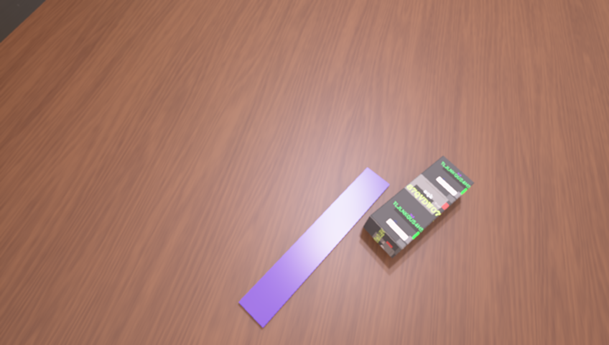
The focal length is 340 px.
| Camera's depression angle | 60° |
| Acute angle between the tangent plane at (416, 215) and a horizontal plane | 0° |
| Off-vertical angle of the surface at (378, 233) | 0° |
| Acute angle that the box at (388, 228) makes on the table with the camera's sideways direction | 40° |
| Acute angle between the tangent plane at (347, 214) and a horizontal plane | 0° |
